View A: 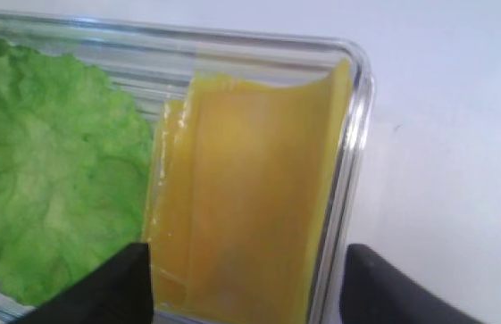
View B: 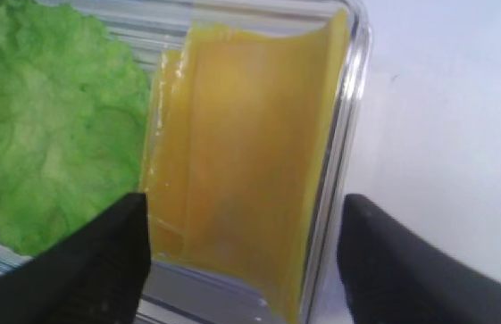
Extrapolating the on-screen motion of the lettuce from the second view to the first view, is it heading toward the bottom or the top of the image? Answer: The bottom.
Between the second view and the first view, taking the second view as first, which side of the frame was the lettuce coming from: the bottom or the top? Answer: The top.
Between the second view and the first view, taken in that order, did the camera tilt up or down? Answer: Up.
